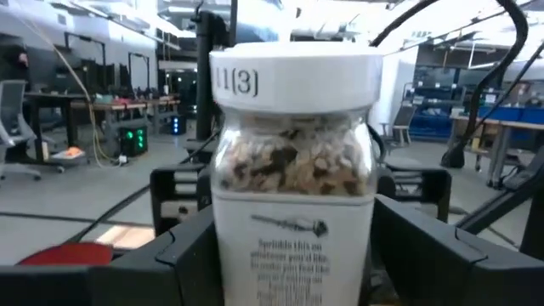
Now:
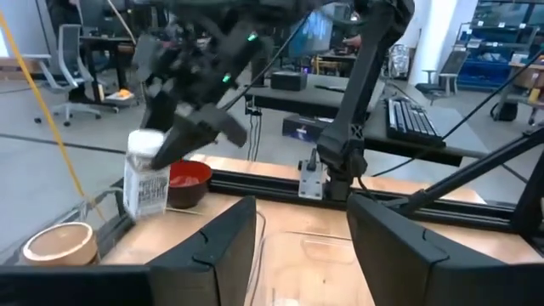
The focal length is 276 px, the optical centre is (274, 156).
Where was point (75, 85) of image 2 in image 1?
[11, 144]
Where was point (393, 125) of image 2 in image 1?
hidden
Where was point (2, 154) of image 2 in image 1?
out of view
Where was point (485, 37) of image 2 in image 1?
[426, 95]
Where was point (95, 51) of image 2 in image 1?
[44, 108]
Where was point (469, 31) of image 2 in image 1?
[412, 90]
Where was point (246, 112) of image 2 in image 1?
[193, 170]
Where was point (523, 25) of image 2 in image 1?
[454, 86]
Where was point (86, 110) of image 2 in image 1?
[23, 170]
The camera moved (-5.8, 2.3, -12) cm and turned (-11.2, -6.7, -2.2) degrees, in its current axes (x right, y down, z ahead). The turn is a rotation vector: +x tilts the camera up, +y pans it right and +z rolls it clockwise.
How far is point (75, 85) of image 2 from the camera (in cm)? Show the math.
In image 1: (11, 144)
Lens distortion: small
Without the rotation = (11, 144) rotated by (11.2, 6.7, 2.2) degrees = (62, 84)
Disparity in x = 62 - 75 = -13 px
Pixels from centre = 62 - 274 = -212 px
Depth = (focal length * move right - pixels from centre * move ahead) / disparity = (276 * (-5.8) - (-212) * (-12)) / (-13) = (-1600.8 - 2544) / (-13) = -4144.8 / (-13) = 318.8 cm
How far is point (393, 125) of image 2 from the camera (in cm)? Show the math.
In image 1: hidden, so can't triangulate
Depth: about 81.1 cm
